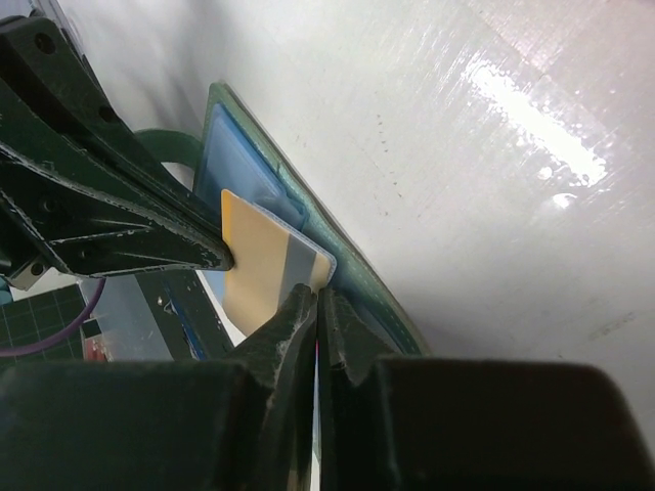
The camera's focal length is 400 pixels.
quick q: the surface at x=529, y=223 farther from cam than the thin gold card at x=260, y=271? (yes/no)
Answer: no
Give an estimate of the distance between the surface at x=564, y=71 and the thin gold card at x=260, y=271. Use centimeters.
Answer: Estimated: 12.2cm.
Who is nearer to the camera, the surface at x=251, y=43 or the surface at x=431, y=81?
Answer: It's the surface at x=431, y=81.
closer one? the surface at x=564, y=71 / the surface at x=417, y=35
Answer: The surface at x=564, y=71 is closer.
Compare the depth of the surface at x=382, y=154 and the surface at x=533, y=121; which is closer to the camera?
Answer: That's the surface at x=533, y=121.
